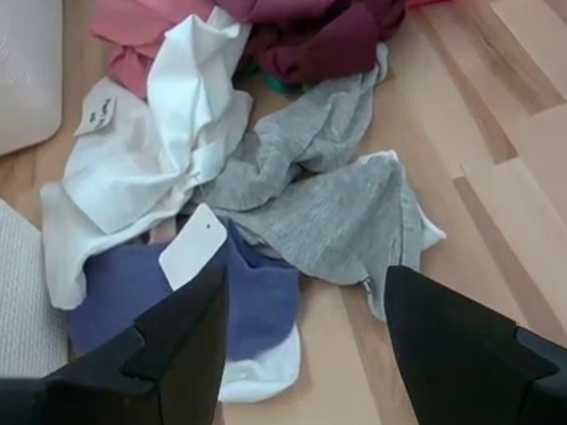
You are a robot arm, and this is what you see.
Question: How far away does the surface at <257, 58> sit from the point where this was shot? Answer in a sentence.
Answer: I'd say 0.365 metres.

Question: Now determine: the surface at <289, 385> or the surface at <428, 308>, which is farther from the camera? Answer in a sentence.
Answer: The surface at <289, 385> is deeper.

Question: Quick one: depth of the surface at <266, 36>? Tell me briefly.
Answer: Roughly 0.363 metres.

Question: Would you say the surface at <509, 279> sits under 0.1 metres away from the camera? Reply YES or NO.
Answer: NO

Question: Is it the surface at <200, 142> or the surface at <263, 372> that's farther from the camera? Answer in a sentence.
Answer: The surface at <200, 142> is further.

